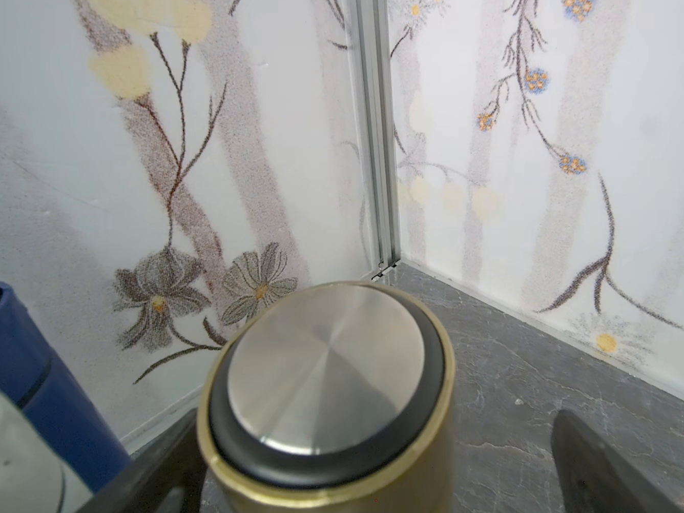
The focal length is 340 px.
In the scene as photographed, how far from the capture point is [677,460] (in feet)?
0.76

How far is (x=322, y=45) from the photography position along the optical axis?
38.7 centimetres

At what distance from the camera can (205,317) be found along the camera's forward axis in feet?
1.35

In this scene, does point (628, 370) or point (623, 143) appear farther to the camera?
point (628, 370)

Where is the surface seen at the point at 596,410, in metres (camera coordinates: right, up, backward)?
(0.216, -0.122, -0.273)

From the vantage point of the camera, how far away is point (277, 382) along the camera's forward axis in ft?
0.28

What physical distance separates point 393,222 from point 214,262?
0.25 m

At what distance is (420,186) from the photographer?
0.45 metres

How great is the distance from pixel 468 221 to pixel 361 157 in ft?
0.55

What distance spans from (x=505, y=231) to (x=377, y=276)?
193 millimetres

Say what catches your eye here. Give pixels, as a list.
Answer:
- gold thermos [327, 356]

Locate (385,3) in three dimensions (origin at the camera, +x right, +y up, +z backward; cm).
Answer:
(5.0, 26.9, -37.1)

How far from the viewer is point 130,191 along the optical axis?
1.075 feet

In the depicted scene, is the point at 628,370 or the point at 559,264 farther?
the point at 559,264

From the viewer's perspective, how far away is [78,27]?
272mm

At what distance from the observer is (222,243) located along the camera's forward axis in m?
0.40

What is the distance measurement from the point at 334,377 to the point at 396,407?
0.02 m

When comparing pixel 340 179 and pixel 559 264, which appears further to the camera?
pixel 340 179
